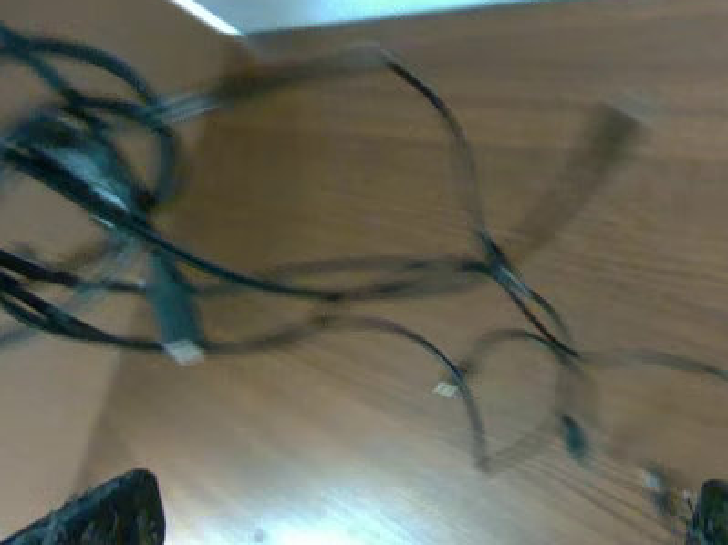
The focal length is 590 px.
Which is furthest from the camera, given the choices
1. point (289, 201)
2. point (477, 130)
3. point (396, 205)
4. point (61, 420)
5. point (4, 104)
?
point (61, 420)

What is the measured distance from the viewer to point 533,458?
44.6 cm

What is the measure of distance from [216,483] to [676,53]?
0.656m

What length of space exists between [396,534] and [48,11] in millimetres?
785

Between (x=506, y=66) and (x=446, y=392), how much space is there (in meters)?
0.320

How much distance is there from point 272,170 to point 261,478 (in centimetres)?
39.0

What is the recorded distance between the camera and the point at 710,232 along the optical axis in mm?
396

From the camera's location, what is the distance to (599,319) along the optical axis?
1.436 feet

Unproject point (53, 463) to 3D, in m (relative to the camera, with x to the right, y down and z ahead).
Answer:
(-0.462, 0.289, 0.936)

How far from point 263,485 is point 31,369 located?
443 mm

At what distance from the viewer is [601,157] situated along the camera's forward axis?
47.3 centimetres

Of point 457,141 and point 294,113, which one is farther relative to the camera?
point 294,113

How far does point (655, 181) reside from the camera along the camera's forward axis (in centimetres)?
43.4

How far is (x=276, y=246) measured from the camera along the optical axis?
2.479 feet

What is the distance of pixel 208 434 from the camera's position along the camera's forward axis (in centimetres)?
75.3

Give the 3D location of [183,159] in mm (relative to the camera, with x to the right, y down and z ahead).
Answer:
(-284, -180, 989)

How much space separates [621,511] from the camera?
1.278 ft

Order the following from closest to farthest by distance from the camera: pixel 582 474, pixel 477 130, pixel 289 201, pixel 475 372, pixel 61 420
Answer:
pixel 582 474, pixel 475 372, pixel 477 130, pixel 289 201, pixel 61 420

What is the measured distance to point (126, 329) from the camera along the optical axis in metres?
0.967

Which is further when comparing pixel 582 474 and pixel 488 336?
pixel 488 336

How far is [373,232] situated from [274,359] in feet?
0.631

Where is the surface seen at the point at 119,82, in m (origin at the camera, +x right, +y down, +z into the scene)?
(-0.347, -0.273, 0.902)

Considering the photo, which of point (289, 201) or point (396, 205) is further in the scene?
point (289, 201)
